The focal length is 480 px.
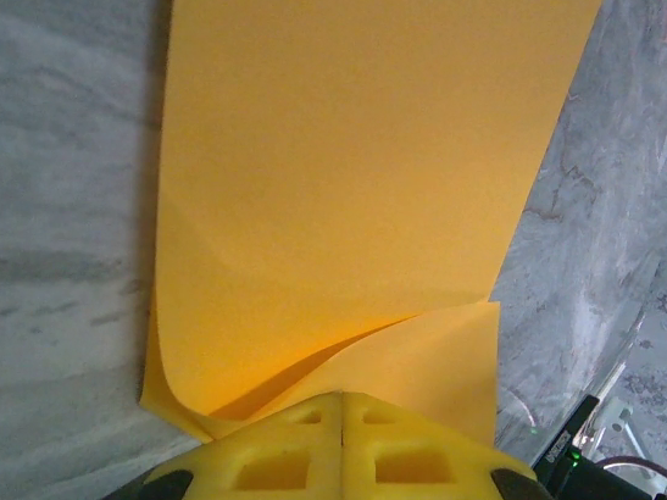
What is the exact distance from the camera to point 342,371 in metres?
0.089

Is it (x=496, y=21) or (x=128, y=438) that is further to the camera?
(x=496, y=21)

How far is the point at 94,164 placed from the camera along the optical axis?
0.045 metres

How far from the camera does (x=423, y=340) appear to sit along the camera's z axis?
0.111m

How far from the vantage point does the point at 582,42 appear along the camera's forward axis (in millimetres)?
126

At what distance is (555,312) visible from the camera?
0.214 meters

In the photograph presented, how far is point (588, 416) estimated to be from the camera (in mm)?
411

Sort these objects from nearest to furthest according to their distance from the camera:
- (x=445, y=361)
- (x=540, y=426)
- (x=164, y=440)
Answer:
1. (x=164, y=440)
2. (x=445, y=361)
3. (x=540, y=426)

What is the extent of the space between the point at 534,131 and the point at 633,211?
0.641ft

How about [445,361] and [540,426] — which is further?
[540,426]

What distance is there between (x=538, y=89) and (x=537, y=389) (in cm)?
17.7

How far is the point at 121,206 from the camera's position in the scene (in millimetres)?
48

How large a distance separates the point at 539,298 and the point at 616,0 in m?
0.103

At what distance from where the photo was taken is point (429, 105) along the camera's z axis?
82 mm

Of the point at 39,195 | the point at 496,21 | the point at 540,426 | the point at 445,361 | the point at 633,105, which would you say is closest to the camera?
the point at 39,195

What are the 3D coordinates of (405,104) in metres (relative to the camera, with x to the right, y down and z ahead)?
(0.012, -0.023, 0.076)

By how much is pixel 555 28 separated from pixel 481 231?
51 mm

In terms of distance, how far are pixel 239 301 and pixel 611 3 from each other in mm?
136

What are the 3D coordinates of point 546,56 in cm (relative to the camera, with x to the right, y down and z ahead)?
(5.1, -4.6, 11.3)

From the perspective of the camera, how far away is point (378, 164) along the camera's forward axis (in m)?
0.077

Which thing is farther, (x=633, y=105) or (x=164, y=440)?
(x=633, y=105)

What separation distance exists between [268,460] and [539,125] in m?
0.104

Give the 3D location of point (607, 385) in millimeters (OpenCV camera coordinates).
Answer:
(308, 152, 535)
